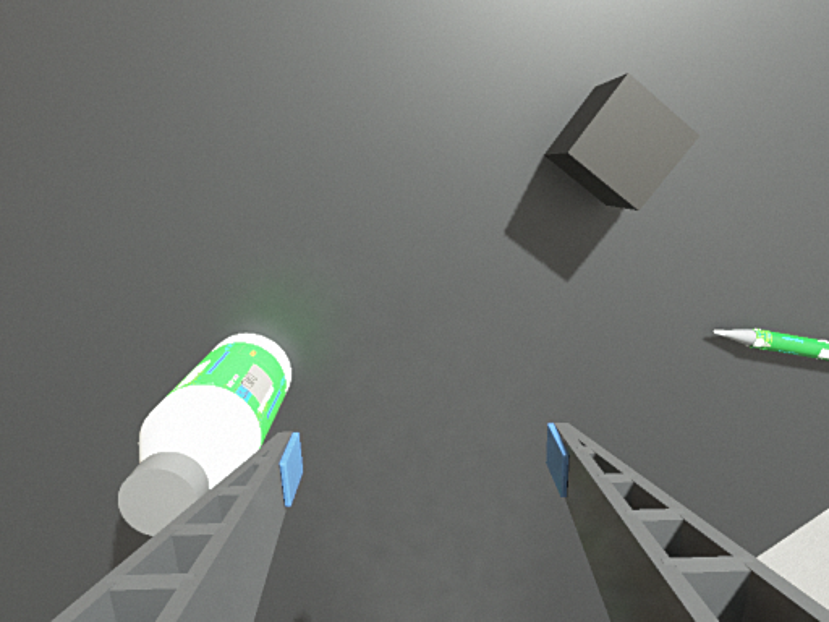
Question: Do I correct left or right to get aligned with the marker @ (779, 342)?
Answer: Right

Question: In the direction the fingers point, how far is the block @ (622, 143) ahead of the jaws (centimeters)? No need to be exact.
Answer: 14 cm

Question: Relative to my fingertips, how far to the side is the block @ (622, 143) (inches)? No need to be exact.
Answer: Right by 4 in

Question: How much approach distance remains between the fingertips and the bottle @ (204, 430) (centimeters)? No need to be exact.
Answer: 6 cm

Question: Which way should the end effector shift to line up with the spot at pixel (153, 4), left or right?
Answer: Left

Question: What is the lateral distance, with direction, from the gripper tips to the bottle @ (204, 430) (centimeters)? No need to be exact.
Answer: Left by 9 cm

